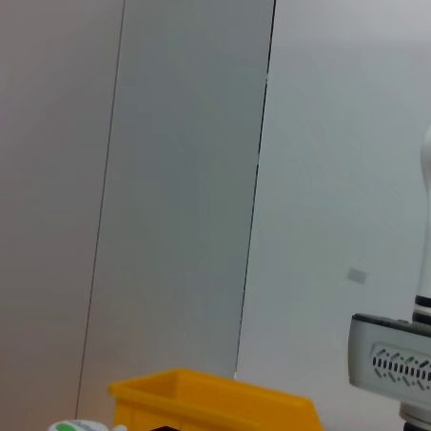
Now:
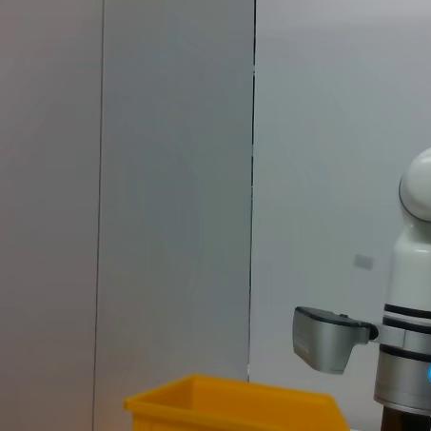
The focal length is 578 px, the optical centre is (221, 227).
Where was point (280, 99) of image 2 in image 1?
[289, 110]
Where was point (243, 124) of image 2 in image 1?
[251, 130]
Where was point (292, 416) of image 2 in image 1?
[270, 415]
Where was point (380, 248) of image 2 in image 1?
[373, 264]
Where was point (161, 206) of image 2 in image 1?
[163, 202]
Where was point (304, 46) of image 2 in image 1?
[318, 60]
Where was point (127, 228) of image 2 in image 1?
[128, 220]
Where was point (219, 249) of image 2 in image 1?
[216, 250]
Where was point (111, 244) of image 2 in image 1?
[111, 234]
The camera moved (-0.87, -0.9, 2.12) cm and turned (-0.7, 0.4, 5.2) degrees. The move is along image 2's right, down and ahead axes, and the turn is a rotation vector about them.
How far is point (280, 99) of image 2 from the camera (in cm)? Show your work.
Match in image 1: (289, 110)
Lens distortion: small
Corrected for the turn = (289, 110) rotated by (0.7, -0.4, -5.2) degrees = (274, 97)
Parallax in x = 274 - 280 = -6 px, too small to triangulate
Depth by eye ≈ 100.6 cm
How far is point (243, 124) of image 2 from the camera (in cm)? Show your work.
Match in image 1: (251, 130)
Lens distortion: small
Corrected for the turn = (251, 130) rotated by (0.7, -0.4, -5.2) degrees = (238, 121)
Parallax in x = 238 - 243 = -5 px, too small to triangulate
Depth by eye ≈ 98.9 cm
